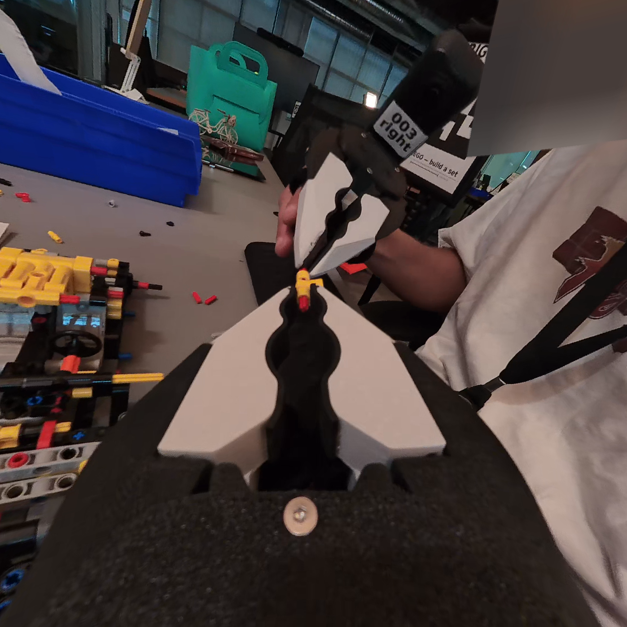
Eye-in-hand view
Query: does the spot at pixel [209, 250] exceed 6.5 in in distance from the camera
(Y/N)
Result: Y
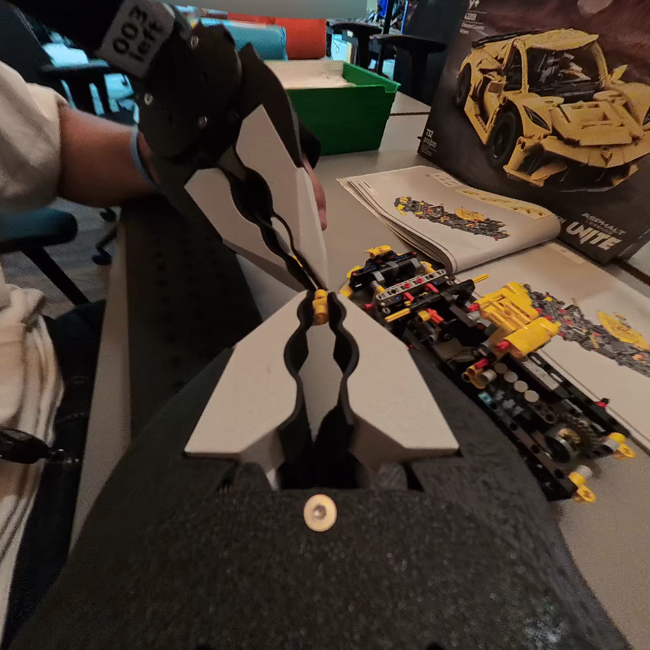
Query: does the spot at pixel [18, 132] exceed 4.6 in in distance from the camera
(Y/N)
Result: Y
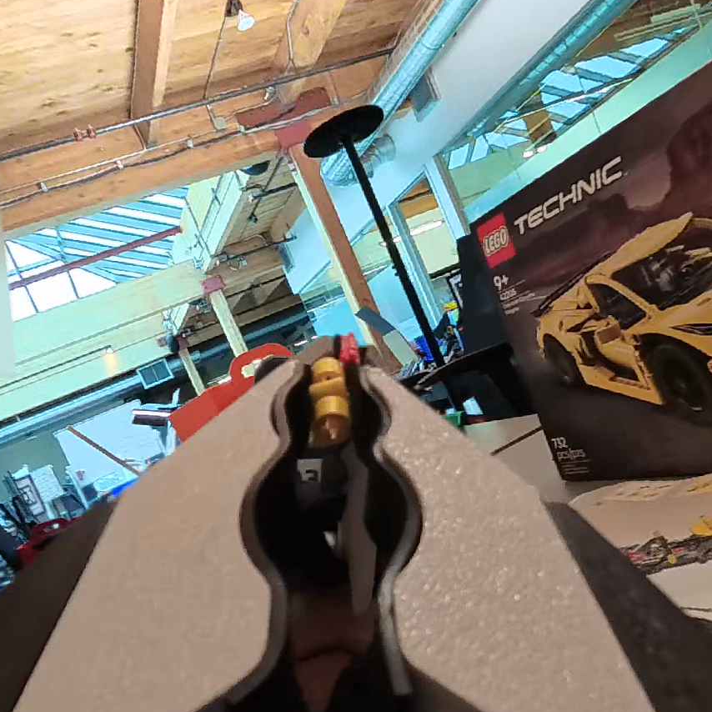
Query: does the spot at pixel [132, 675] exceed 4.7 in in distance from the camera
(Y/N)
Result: N
